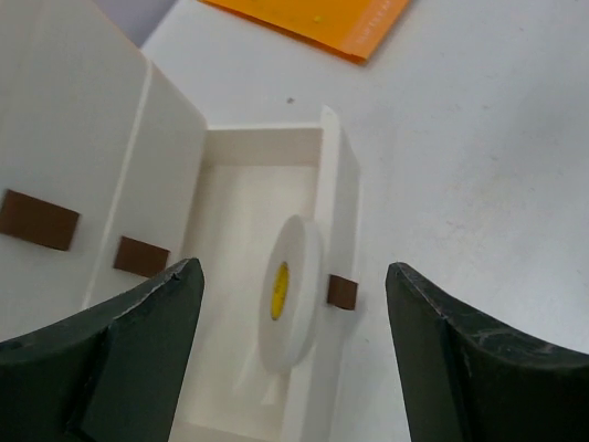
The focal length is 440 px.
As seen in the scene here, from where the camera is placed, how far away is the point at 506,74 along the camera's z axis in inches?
14.43

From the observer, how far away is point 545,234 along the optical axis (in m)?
0.318

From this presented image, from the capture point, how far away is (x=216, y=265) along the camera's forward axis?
39.8 centimetres

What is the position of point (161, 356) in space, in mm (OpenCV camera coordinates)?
(-36, 36, 117)

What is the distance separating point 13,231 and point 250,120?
272 mm

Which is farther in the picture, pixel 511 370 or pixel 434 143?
pixel 434 143

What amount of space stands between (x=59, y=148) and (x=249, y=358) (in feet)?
0.721

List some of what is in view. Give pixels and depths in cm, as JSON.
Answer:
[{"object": "white tape roll", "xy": [291, 291], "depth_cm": 28.6}]

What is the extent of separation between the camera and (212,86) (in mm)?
468

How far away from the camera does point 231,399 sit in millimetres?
356

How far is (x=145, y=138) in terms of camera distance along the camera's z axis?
0.925ft

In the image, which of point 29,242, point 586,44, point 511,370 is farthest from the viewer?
point 586,44

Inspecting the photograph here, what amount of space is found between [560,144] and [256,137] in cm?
24.1

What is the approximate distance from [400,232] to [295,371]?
0.147m

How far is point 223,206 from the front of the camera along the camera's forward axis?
0.414 metres

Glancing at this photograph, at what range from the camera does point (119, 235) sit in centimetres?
26.4

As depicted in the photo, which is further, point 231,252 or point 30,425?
point 231,252

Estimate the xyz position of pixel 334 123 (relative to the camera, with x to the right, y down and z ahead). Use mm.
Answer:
(29, -72, 319)
